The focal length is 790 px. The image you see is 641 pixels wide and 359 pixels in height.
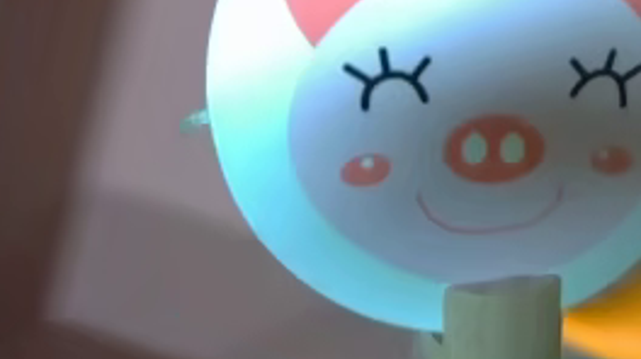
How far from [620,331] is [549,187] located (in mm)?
179

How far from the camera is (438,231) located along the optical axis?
0.074 metres

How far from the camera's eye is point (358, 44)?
0.069 meters

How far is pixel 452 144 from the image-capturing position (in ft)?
0.233

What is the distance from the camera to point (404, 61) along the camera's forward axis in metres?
0.069

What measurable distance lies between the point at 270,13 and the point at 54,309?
1.094 ft

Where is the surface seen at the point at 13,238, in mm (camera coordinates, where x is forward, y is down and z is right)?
(346, 23, -118)

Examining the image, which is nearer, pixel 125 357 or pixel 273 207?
pixel 273 207

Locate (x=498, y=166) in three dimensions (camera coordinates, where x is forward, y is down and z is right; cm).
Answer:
(7.2, -0.1, 1.7)

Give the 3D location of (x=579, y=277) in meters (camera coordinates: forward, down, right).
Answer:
(0.078, 0.010, 0.026)

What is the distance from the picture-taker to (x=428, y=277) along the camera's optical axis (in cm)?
7.6

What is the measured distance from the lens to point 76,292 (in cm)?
37.5

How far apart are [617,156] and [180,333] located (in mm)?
300

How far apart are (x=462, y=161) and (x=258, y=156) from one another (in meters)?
0.018

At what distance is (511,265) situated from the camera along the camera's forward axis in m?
0.076

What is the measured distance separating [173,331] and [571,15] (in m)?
0.308

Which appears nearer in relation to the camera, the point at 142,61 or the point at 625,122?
the point at 625,122

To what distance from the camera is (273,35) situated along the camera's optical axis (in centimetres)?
7.0

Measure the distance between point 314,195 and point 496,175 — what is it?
1.7cm

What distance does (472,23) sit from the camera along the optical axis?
0.067 m

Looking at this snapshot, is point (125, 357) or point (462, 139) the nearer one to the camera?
point (462, 139)
